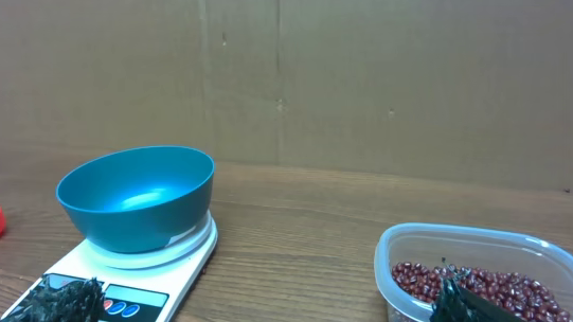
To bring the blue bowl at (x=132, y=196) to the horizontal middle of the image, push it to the right.
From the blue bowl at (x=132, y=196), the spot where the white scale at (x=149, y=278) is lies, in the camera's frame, 59 millimetres right, 75 millimetres down and 106 millimetres back.
